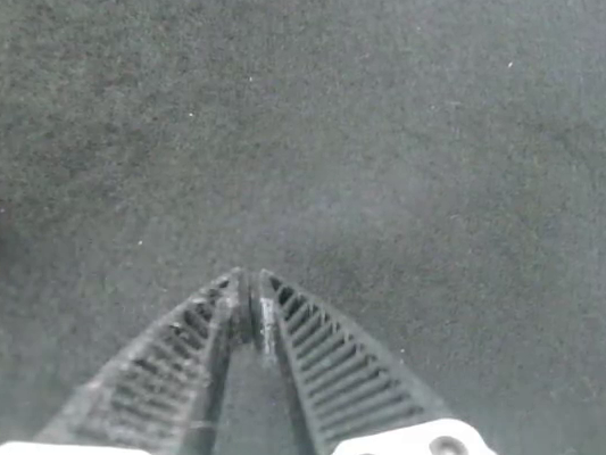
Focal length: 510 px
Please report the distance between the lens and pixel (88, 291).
Around 0.155 m
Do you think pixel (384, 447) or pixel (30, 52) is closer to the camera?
Pixel (384, 447)
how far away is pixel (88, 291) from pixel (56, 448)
Around 0.084 m
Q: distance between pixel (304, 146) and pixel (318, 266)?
Around 0.041 m
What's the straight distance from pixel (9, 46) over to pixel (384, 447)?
Around 0.159 m
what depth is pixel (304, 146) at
Around 0.173 m
